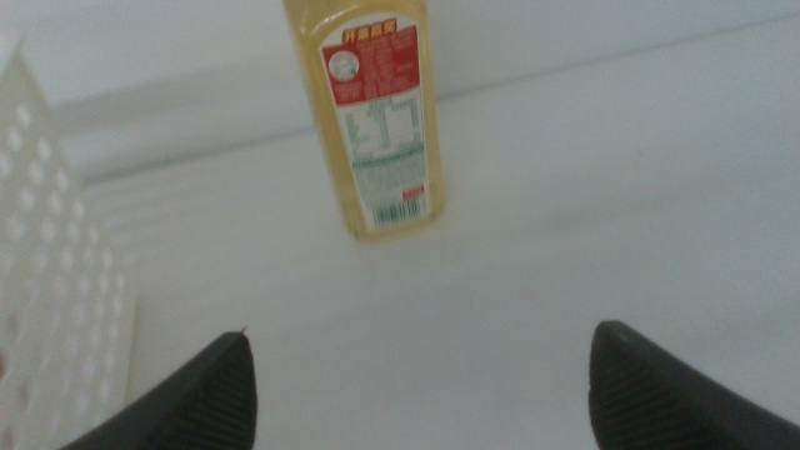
vertical error from the gripper axis to the yellow-liquid bottle @ x=363, y=45, wrist view: 5.8 cm up
the yellow-liquid bottle @ x=363, y=45 side-to-side offset from the gripper axis: 1.9 cm to the left
TCP to the yellow-liquid bottle @ x=363, y=45 along tool axis: 14.6 cm
